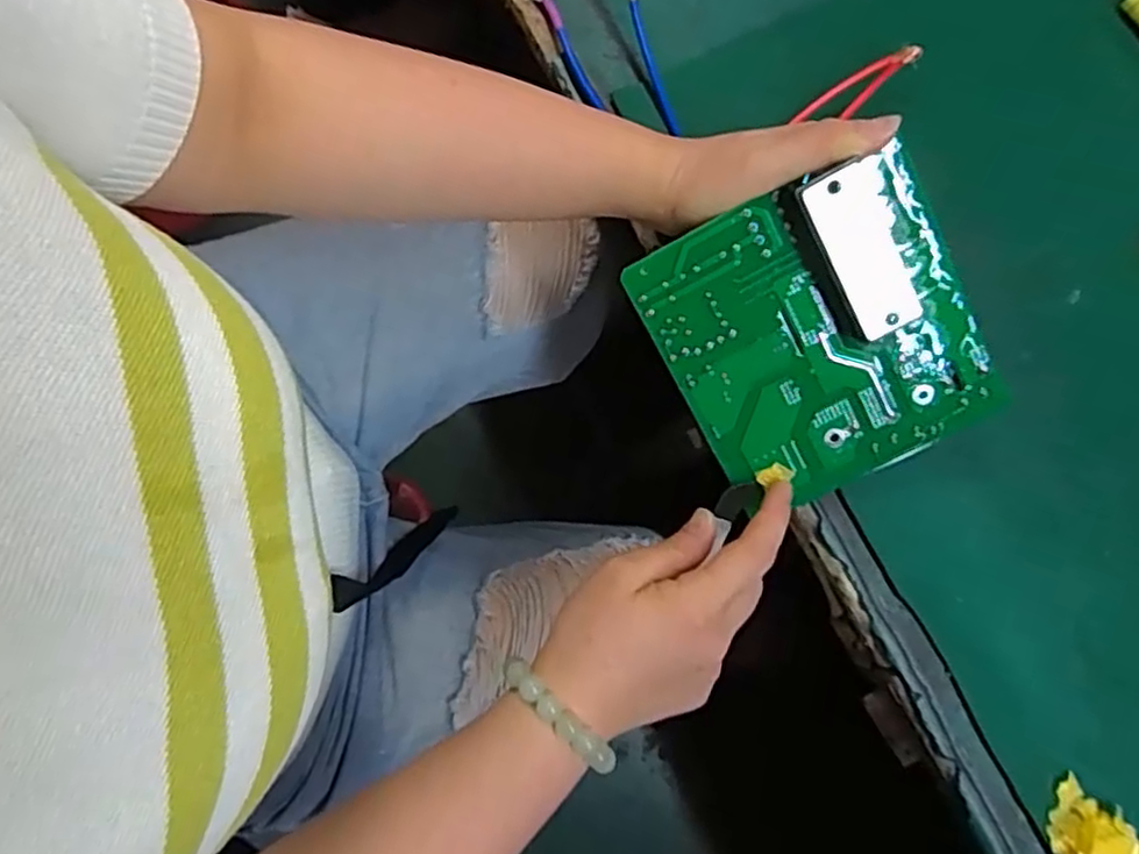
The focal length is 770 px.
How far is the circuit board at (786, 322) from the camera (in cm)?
37.2
